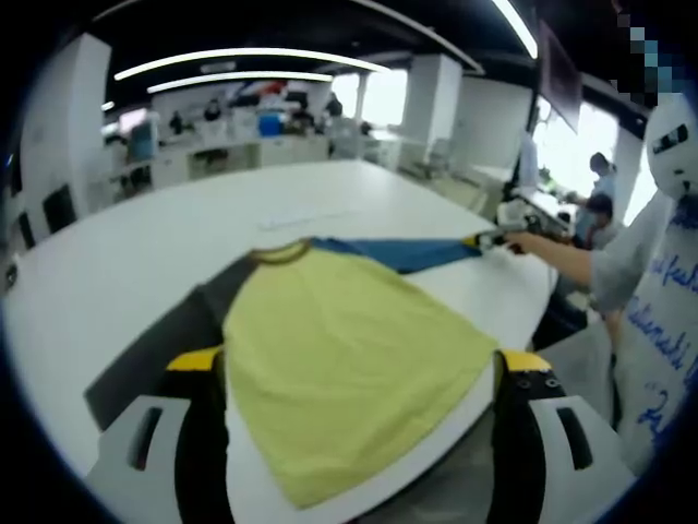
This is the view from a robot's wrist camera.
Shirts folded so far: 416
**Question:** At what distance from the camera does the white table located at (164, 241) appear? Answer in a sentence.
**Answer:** From the lens, the white table located at (164, 241) is about 444 mm away.

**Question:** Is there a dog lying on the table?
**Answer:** No, there isn't.

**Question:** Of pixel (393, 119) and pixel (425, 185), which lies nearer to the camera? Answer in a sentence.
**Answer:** Between pixel (425, 185) and pixel (393, 119), the nearer to the camera turns out to be pixel (425, 185).

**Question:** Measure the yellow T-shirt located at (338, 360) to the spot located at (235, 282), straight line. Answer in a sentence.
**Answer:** distance from the yellow T-shirt located at (338, 360) to the spot located at (235, 282) is roughly 236 mm

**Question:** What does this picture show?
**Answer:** A long-sleeved shirt is spread out on a big table in a busy office-like room, with gripper jaws in the foreground and people in the background.

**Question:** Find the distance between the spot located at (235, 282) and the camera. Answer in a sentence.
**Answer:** In this image, the depth of the spot located at (235, 282) is roughly 378 mm.

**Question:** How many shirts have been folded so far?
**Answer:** 416 shirts

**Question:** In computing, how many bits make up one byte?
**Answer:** One byte is normally made up of eight bits.

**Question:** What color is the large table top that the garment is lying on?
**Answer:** White

